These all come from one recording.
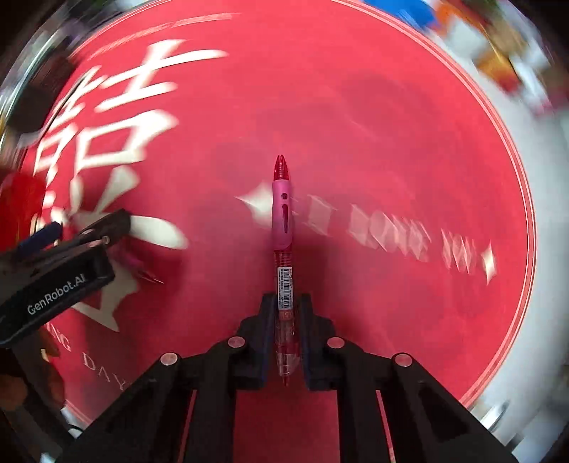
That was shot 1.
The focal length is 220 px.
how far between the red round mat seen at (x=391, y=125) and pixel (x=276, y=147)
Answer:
8.8 cm
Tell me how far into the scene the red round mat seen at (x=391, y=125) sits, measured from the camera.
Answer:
13.3 cm
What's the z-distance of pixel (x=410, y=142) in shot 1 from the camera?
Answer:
13.3 cm
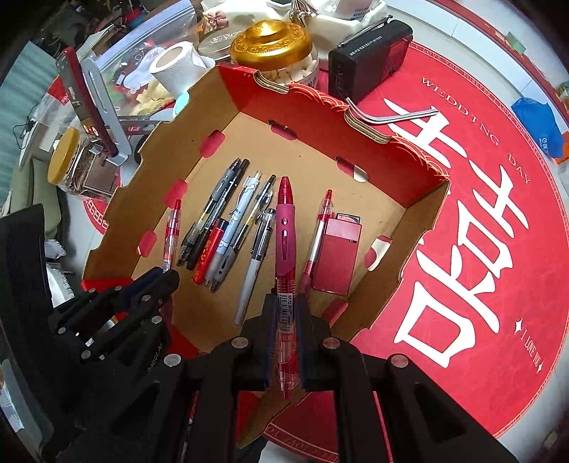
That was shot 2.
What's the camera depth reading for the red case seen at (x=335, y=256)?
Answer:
19.2 cm
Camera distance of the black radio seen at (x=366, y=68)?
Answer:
16.1 cm
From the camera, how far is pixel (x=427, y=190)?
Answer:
15.1 cm
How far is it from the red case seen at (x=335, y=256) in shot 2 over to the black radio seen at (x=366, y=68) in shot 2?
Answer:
19.8 cm
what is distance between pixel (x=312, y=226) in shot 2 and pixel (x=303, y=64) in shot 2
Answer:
17.4 cm
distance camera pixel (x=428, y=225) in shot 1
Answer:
13.2 cm
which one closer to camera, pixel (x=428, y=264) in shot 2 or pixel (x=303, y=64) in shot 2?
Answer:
pixel (x=303, y=64) in shot 2
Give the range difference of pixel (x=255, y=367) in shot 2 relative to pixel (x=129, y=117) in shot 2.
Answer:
-15.8 cm
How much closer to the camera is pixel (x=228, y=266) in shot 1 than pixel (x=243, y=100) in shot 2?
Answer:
7.9 cm
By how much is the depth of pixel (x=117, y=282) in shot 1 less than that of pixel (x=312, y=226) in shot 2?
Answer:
9.0 cm
